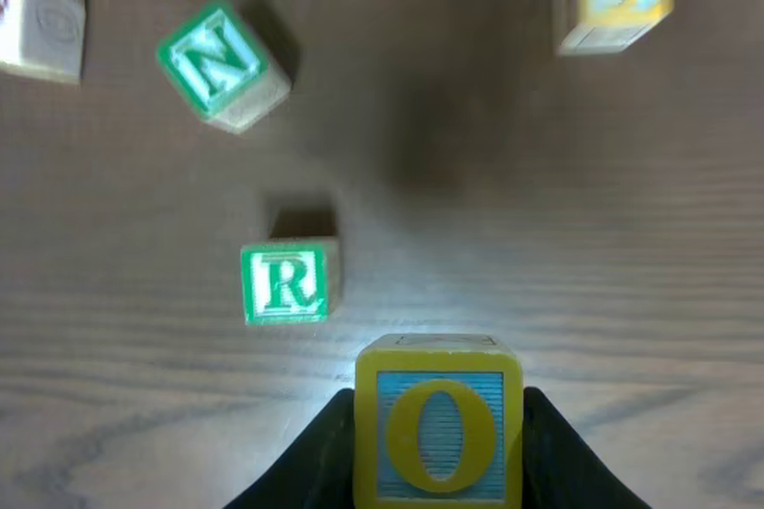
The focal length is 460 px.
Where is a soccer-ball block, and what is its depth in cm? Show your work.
Pixel: (600, 26)
Opposite edges: (553, 27), (651, 27)
Size in pixels = 651 − 553 = 98 px
Physical size ≈ 3.6 cm
Depth = focal length × physical size ÷ size in pixels = 460 × 3.6 ÷ 98 = 16.9 cm
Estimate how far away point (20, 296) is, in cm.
19.2
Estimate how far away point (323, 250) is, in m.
0.16
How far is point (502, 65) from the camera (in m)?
0.19
